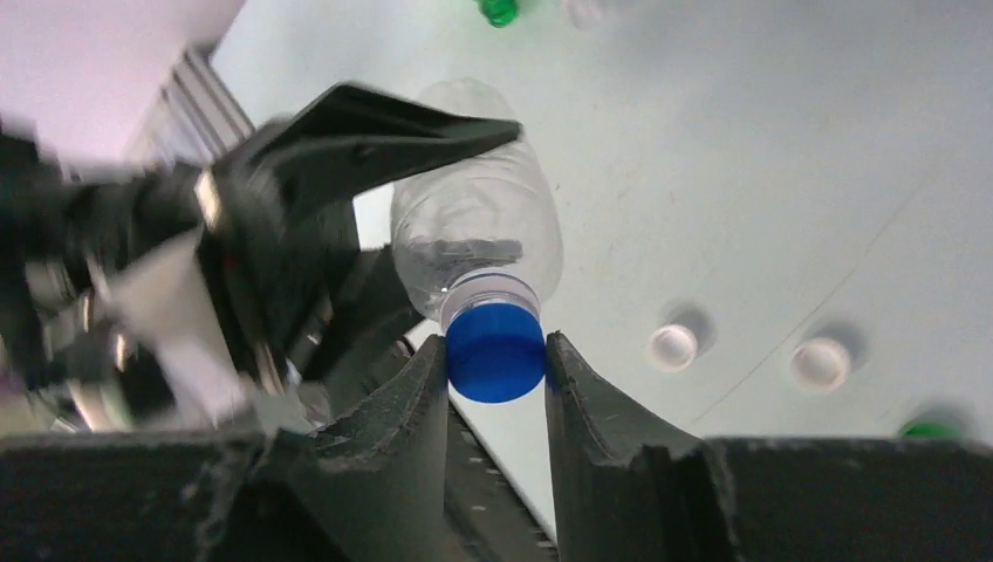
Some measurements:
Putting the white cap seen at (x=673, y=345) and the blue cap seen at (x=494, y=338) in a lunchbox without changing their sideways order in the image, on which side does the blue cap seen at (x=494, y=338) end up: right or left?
left

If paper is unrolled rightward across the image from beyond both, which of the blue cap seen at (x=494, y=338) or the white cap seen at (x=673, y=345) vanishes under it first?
the blue cap

